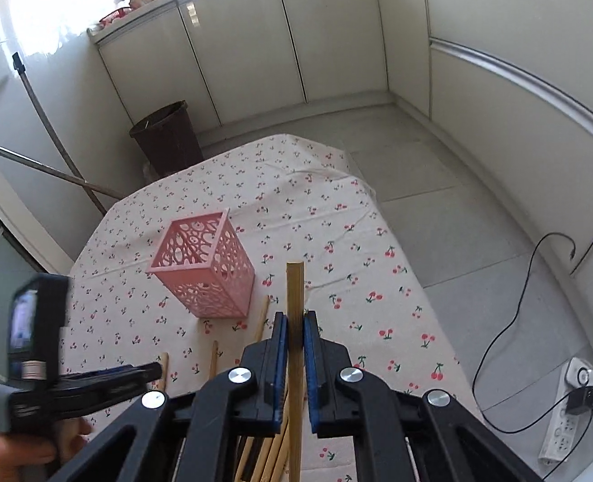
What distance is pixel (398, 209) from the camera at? I'd estimate 73.8 cm.
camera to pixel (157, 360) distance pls About 28.6 cm.
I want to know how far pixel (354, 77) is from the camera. It's about 110.4 cm away.
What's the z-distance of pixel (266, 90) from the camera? Somewhere near 110.6 cm.
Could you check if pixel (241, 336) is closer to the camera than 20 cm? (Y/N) N
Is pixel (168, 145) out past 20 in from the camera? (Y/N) Y
